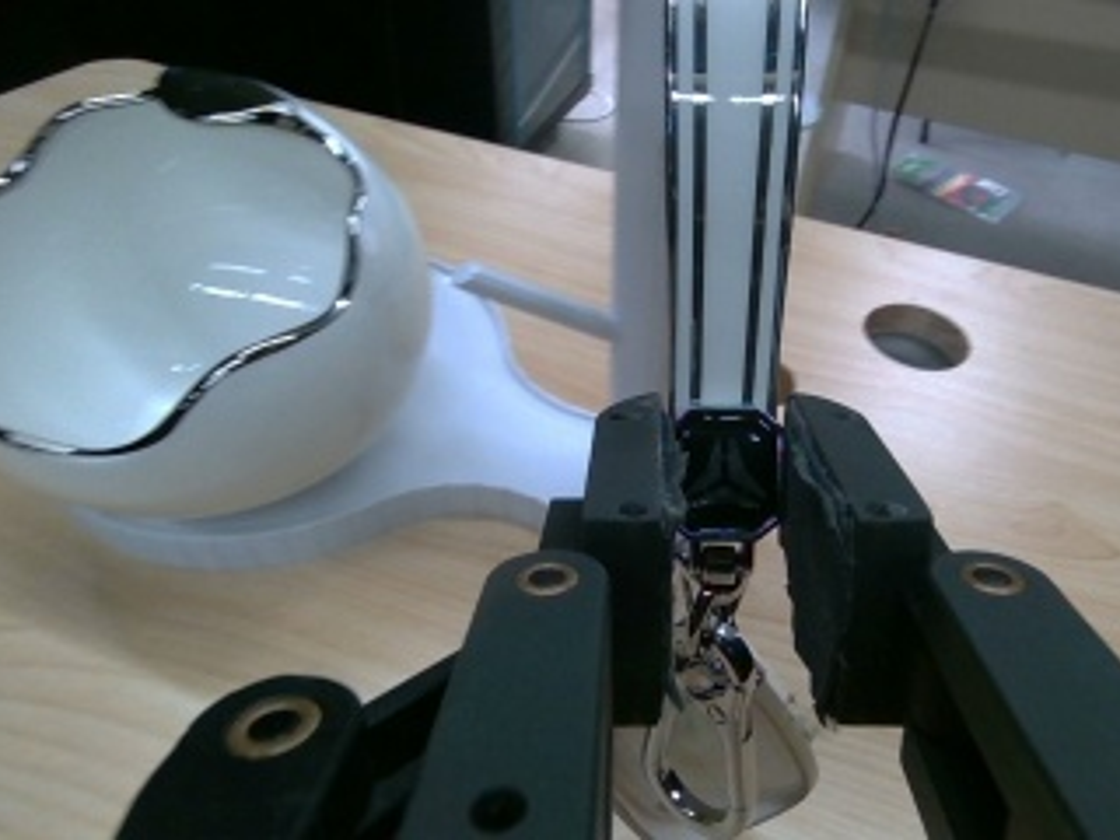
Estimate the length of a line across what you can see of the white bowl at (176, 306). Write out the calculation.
Actual size ≈ 12.3 cm
Opposite edges: (176, 71), (176, 516)
Size in pixels = 516 - 71 = 445 px
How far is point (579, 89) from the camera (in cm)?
199.0
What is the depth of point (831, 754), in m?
0.213
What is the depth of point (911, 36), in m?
1.269
